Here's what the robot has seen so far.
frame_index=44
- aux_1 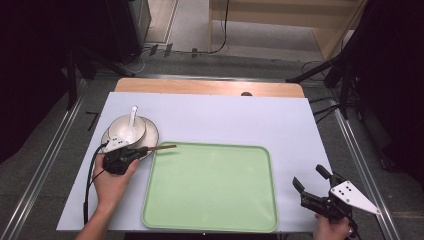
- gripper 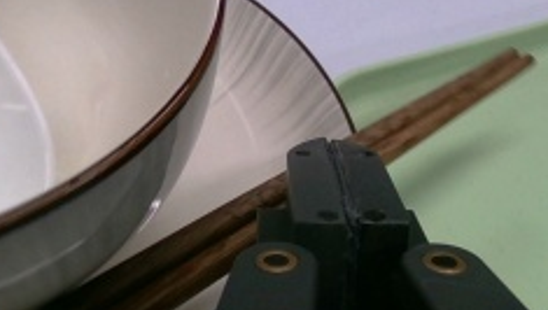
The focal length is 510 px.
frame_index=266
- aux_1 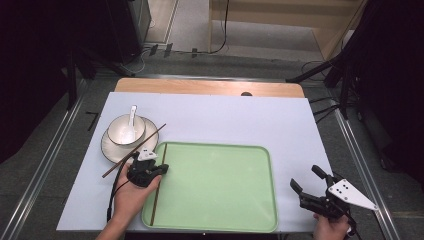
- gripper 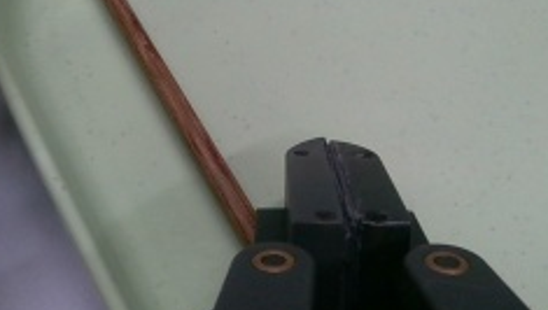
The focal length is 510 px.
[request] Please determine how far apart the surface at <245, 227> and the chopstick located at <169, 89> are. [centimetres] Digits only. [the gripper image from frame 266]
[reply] 3.7
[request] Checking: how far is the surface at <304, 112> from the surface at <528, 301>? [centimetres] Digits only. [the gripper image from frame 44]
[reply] 8.5
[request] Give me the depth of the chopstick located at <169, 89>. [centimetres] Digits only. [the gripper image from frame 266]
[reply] 11.7
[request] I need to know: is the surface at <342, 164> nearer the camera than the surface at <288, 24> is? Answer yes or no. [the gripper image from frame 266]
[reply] yes
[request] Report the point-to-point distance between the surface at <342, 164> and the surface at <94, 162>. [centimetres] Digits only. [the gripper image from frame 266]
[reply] 5.5
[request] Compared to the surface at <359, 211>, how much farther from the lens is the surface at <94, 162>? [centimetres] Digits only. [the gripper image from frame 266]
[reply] 3.3
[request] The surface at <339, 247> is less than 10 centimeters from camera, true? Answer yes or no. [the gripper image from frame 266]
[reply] yes
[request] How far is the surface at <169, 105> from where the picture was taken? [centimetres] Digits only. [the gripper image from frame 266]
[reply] 11.6
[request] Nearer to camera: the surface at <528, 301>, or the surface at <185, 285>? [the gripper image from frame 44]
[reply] surface at <185, 285>
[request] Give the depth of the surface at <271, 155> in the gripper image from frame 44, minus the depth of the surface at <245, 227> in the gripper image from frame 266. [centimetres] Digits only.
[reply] 4.2
